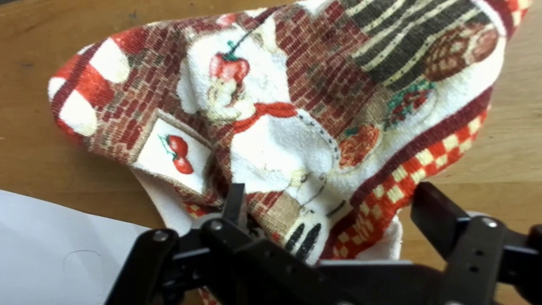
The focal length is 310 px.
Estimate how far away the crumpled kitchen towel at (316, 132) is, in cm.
18.3
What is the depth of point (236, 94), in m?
0.196
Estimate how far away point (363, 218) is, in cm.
17.8
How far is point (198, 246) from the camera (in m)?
0.112
